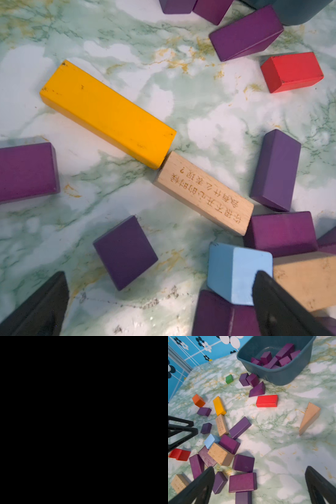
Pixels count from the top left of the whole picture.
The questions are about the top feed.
**Question:** Before I do anything, I need to know how wide the tan block near x=201, y=192 is. Round it.
**Answer:** About 1 in.

**Question:** Before I do anything, I need to know how wide the small purple cube near x=124, y=252 is. Round it.
**Answer:** About 1 in.

**Question:** Quick check: how far is the tan block near x=201, y=192 from the pale blue cube near x=233, y=272? Round it.
**Answer:** About 2 in.

